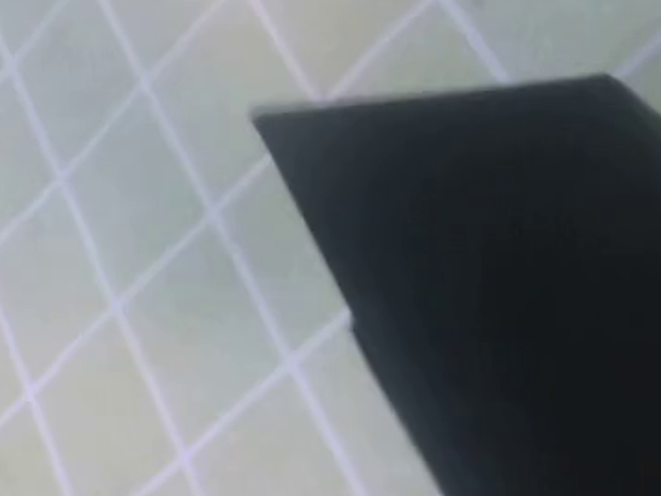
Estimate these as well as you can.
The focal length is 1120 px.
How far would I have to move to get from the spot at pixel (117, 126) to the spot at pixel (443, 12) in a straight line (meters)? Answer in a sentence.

It comes to 0.112 m.

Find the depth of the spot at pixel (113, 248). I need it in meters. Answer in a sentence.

It's roughly 0.323 m from the lens.

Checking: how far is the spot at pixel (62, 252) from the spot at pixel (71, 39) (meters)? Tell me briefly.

Somewhere around 0.069 m.

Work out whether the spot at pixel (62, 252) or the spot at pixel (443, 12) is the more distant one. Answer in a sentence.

The spot at pixel (62, 252) is more distant.

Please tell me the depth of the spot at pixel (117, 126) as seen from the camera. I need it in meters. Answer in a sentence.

Its depth is about 0.333 m.

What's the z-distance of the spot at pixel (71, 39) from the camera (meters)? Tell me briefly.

Looks like 0.355 m.

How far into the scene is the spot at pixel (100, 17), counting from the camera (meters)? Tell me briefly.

Around 0.348 m.

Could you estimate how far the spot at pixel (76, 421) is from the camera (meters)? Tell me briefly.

About 0.318 m from the camera.

